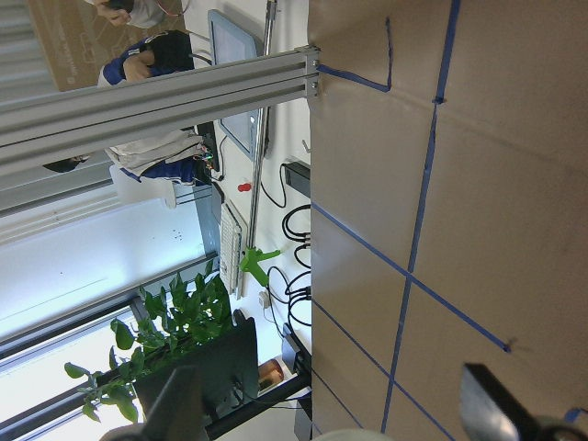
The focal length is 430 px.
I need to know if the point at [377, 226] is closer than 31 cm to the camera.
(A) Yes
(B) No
(B)
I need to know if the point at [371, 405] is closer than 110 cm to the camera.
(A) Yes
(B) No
(A)
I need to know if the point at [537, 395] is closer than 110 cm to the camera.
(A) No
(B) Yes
(B)
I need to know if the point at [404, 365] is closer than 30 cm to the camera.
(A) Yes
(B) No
(B)
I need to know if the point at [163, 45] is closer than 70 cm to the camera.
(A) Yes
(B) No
(B)
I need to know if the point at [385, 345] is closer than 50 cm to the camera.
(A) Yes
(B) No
(B)
